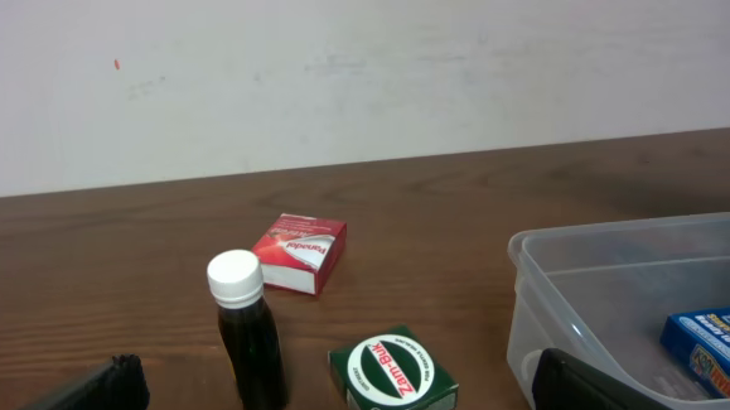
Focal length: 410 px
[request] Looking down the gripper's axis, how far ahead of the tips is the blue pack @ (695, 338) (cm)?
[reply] About 13.3 cm
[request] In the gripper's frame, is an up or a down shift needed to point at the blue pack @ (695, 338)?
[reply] Down
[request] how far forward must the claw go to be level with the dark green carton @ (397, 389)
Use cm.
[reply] About 11.1 cm
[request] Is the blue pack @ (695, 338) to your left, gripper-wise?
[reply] No
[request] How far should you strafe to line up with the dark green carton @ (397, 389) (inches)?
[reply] Right by 1.6 in
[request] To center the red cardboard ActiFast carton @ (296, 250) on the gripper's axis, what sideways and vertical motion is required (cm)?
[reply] Left by 3.0 cm, then down by 11.0 cm
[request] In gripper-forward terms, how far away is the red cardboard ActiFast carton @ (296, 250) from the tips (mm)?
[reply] About 254 mm
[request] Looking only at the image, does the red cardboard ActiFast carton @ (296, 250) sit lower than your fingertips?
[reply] No
